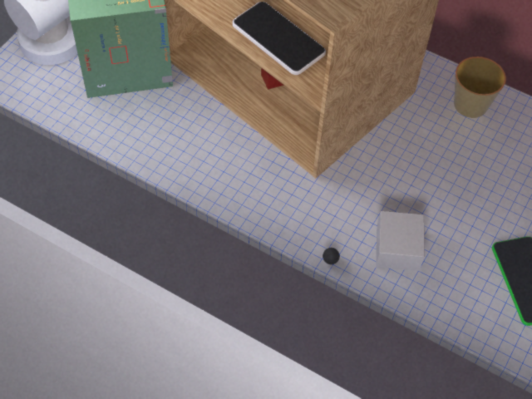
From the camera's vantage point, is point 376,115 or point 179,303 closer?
point 179,303

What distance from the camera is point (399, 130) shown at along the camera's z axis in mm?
1678

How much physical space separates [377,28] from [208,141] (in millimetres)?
399

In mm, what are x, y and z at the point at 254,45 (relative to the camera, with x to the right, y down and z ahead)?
(-19, -256, 1530)

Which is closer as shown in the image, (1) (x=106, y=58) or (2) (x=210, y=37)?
(1) (x=106, y=58)

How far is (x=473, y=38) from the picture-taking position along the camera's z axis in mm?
2002

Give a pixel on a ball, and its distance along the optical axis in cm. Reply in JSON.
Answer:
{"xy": [331, 256], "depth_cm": 150.4}

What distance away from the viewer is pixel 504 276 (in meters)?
1.515

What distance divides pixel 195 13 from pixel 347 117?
1.025 ft

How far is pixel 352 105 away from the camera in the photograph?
1.533 meters

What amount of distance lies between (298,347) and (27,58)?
3.578 ft

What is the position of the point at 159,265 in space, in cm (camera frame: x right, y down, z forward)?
(-29.5, 18.3, 254.8)

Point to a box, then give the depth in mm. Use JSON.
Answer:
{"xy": [400, 241], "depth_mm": 1496}

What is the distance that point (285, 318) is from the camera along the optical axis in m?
2.471

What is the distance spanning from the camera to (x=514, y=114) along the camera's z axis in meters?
1.705

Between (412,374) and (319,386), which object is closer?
(319,386)

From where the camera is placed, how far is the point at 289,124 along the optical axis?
1.670m

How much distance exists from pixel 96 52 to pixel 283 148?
1.203 feet

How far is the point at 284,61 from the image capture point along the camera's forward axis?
4.928 ft
